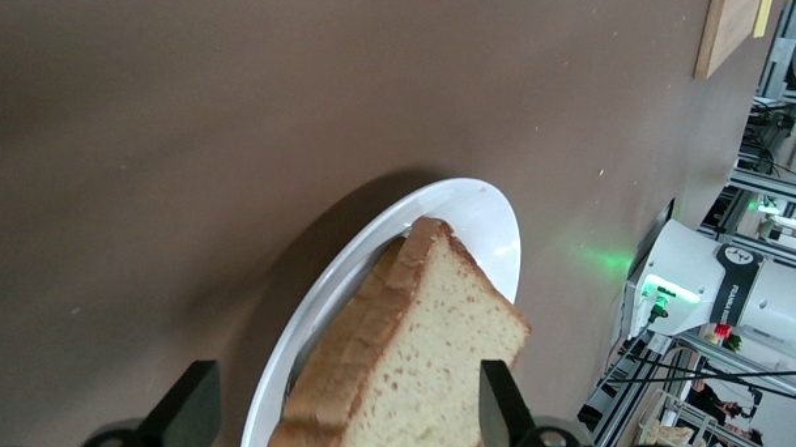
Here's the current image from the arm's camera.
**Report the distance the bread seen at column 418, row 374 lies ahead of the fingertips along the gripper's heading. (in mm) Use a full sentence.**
For the fingertips to be even with the bread seen at column 418, row 374, the arm must advance 73 mm.

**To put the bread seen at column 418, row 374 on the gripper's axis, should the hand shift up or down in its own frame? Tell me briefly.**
It's down in the gripper's frame.

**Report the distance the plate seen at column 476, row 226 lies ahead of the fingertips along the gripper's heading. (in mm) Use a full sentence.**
For the fingertips to be even with the plate seen at column 476, row 226, the arm must advance 142 mm.

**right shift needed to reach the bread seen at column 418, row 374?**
yes

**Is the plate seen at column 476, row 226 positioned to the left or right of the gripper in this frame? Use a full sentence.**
The plate seen at column 476, row 226 lies to the gripper's right.

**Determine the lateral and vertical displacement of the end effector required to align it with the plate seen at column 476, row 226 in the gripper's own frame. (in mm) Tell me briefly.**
Move 67 mm right and 25 mm up.

